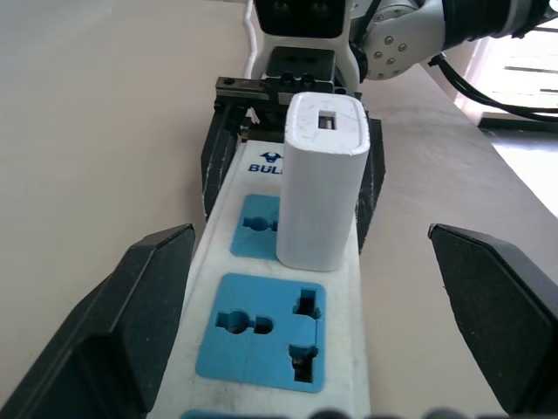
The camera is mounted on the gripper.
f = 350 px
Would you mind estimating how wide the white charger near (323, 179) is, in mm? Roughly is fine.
24

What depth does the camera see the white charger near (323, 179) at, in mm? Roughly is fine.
103

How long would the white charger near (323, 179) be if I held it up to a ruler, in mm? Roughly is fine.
63

